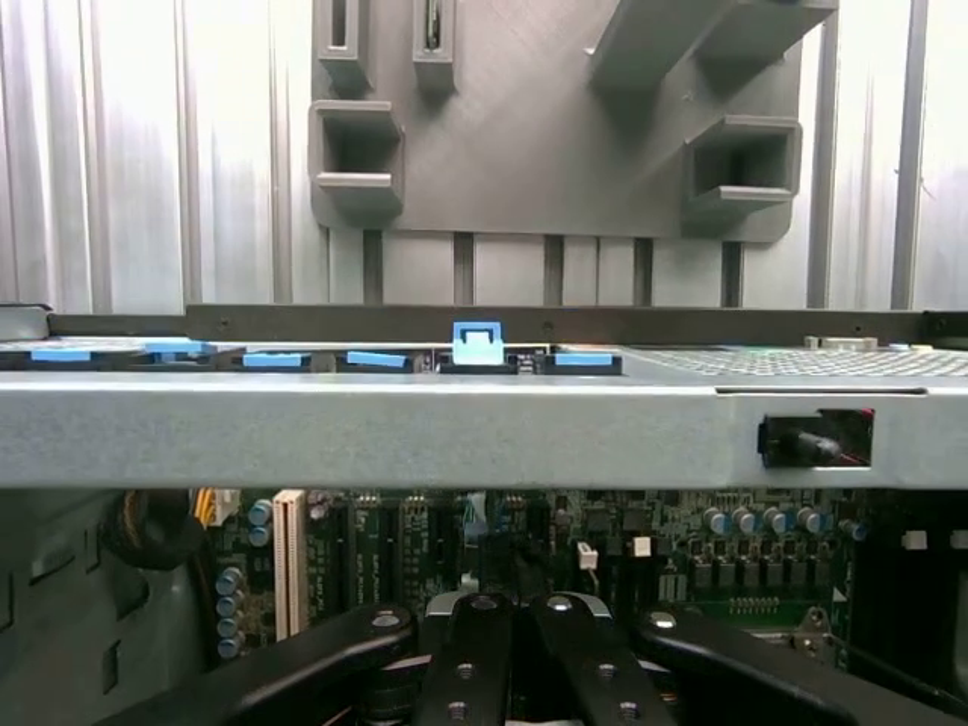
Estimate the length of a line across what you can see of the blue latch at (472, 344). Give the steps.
True size ~ 1.1 cm
Edge pixels: (452, 344), (502, 344)
Size in the image = 502 - 452 = 50 px
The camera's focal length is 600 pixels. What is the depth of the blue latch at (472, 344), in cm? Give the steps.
Depth = focal length * true size / size in the image = 600 * 1.1 / 50 = 13.2 cm
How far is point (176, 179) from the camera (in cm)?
25.5
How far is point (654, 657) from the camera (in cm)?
9.6
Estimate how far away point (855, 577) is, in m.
0.256
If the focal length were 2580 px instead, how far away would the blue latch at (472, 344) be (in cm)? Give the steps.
Depth = focal length * true size / size in the image = 2580 * 1.1 / 50 = 56.8 cm
